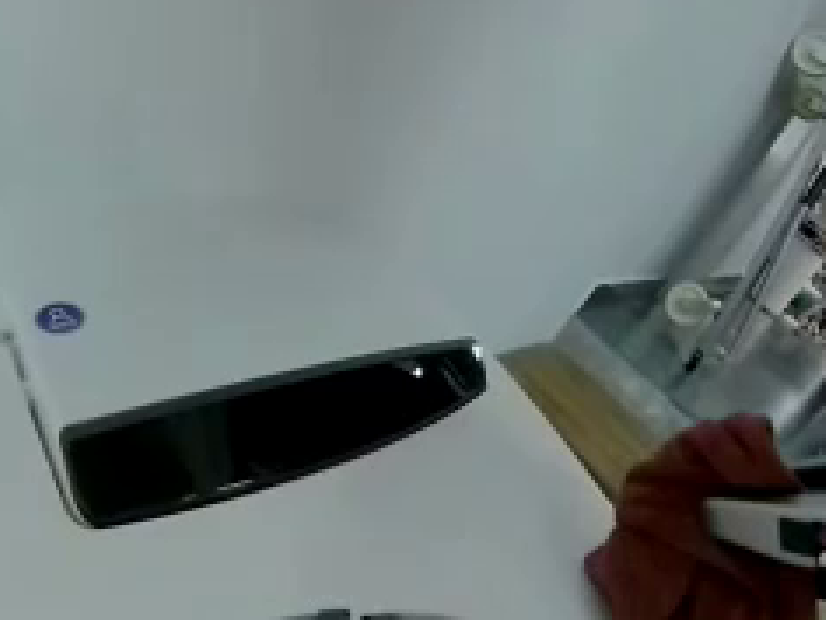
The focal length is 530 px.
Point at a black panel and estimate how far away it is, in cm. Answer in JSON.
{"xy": [278, 429], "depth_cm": 25.0}
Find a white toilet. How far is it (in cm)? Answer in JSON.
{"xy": [257, 527], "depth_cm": 22.4}
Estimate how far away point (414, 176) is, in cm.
55.3
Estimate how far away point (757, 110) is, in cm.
120.1
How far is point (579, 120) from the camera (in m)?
0.679
